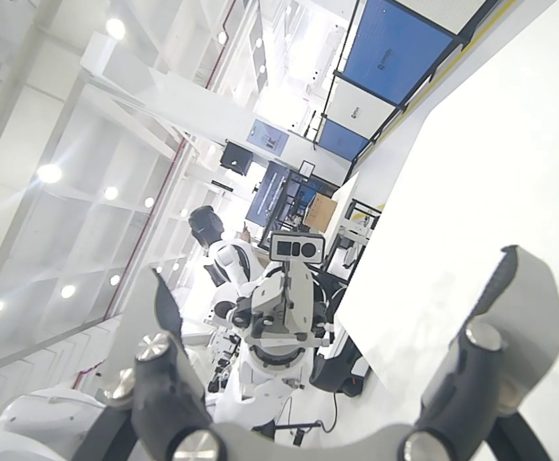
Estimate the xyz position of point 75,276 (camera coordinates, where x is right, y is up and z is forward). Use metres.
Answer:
(-3.453, -0.831, 5.722)

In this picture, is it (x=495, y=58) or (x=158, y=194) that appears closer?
(x=495, y=58)

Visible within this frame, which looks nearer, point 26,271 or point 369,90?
point 369,90

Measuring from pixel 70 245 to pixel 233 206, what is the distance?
8.893ft

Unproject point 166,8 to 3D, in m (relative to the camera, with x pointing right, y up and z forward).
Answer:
(-1.692, 3.473, 5.316)

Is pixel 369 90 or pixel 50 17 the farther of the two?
pixel 50 17

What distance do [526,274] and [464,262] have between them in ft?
1.01

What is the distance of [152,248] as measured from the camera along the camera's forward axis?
21.108 ft

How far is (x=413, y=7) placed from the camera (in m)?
2.43

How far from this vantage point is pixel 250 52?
611.9cm

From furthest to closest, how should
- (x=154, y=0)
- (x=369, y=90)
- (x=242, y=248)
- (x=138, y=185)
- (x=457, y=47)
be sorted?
1. (x=138, y=185)
2. (x=154, y=0)
3. (x=369, y=90)
4. (x=457, y=47)
5. (x=242, y=248)

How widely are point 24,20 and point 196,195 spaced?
10.341 feet

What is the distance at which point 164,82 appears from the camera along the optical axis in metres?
4.97

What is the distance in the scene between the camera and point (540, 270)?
72mm

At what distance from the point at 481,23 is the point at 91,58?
471.3 centimetres

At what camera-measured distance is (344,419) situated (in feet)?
6.59

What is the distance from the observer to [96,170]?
542.3cm

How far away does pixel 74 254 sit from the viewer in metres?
5.56

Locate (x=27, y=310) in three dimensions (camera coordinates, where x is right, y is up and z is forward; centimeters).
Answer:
(-381.1, -127.8, 514.5)

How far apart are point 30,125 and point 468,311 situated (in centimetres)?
536.6

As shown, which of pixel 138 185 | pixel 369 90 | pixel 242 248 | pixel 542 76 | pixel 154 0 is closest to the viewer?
pixel 542 76

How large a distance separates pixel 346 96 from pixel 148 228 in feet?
14.92

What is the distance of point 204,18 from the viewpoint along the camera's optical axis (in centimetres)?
569.2
